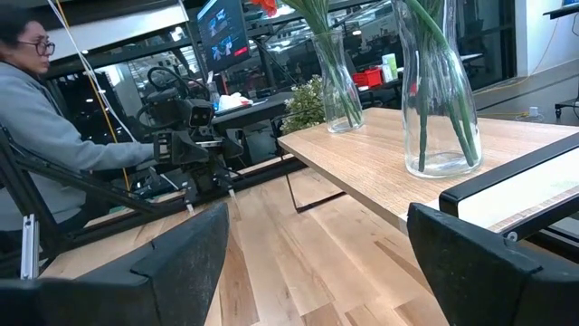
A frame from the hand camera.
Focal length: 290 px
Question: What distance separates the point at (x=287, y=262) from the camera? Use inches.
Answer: Roughly 16.7in from the viewpoint.

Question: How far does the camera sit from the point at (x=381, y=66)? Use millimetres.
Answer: It's roughly 2483mm from the lens.

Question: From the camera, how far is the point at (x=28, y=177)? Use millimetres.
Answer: Approximately 623mm.

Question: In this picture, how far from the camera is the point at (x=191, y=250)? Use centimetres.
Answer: It's roughly 7.5cm from the lens.

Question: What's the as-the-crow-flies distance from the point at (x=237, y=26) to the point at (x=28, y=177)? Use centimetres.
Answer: Roughly 88.4cm in a straight line.

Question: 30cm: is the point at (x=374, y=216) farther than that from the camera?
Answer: yes

